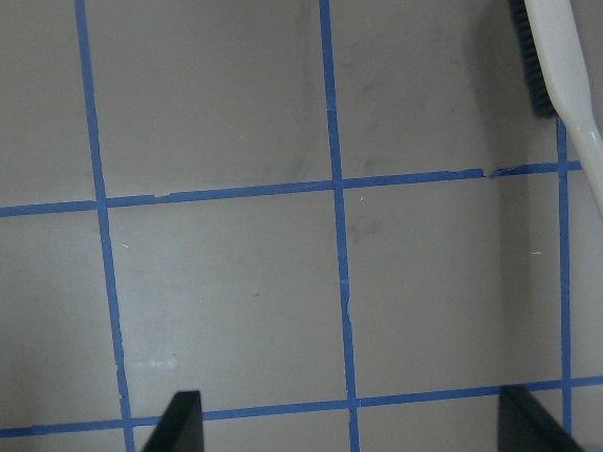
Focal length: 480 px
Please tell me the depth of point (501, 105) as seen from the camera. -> It's about 49.2 cm away.
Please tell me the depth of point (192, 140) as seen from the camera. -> It's about 49.6 cm away.
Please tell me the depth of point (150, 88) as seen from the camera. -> It's about 49.0 cm away.
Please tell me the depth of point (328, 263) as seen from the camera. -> It's about 51.1 cm away.
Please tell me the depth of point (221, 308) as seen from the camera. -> It's about 51.7 cm away.
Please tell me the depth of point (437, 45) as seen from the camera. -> It's about 48.5 cm away.
